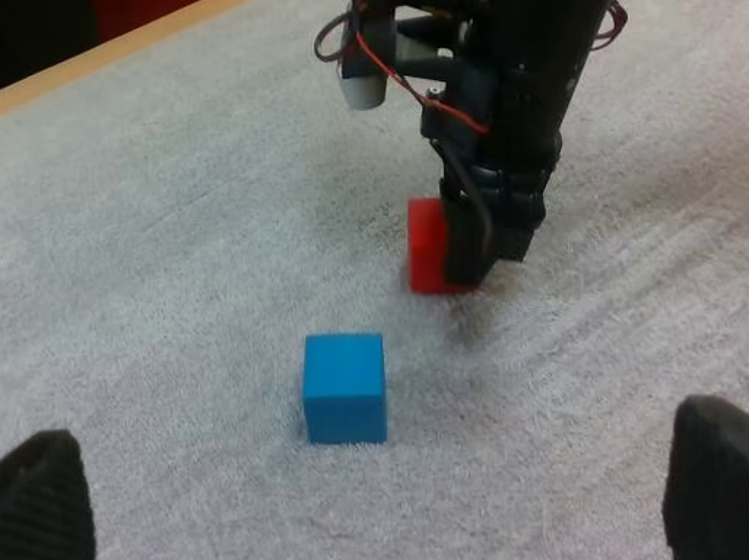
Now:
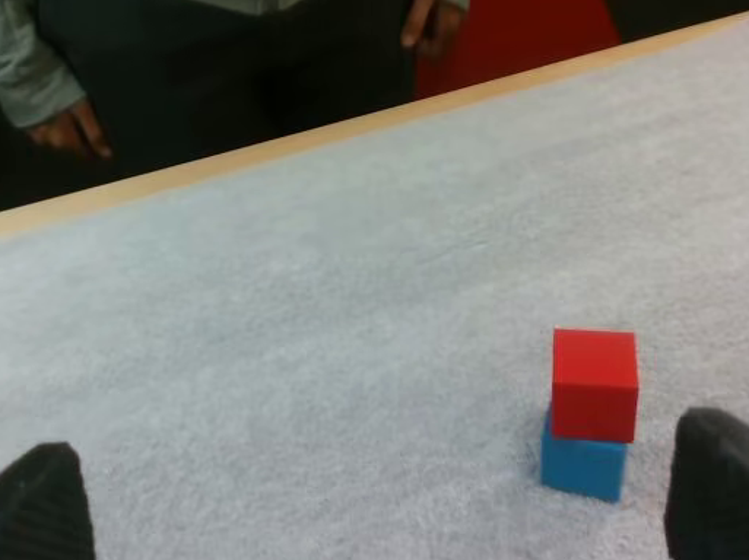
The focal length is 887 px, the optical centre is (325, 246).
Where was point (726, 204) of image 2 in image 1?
hidden
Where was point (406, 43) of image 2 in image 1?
out of view
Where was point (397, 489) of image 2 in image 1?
[166, 490]
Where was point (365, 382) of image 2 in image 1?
[109, 379]
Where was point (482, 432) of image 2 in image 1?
[243, 402]
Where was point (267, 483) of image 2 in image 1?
hidden
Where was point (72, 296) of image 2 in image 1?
out of view
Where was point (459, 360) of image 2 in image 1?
[204, 330]
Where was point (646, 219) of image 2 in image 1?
[359, 138]
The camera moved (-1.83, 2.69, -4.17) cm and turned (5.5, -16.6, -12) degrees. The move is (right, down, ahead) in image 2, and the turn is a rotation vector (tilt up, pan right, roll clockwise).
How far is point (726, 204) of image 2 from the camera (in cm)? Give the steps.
In image 1: hidden, so can't triangulate
Estimated depth ≈ 62.4 cm
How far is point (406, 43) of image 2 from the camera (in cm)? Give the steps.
In image 1: out of view, so can't triangulate
Estimated depth ≈ 94.5 cm
